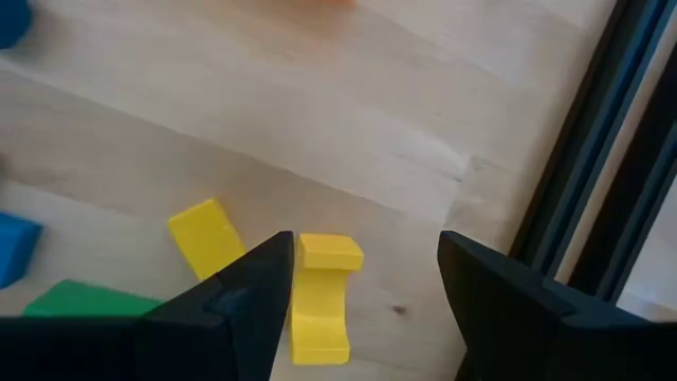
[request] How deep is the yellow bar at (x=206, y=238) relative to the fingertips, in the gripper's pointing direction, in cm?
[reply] approx. 5.1 cm
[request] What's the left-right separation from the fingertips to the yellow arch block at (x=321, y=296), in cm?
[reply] 1.9 cm left
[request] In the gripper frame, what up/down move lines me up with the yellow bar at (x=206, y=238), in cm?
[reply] 2.5 cm down
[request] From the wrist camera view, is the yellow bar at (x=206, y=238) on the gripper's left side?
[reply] yes
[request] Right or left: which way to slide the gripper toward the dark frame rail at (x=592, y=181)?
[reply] right
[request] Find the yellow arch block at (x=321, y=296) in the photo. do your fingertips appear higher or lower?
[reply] higher
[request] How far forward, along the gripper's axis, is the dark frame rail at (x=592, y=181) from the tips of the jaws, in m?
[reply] approx. 0.099 m
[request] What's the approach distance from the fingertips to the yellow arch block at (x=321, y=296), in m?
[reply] approx. 0.055 m
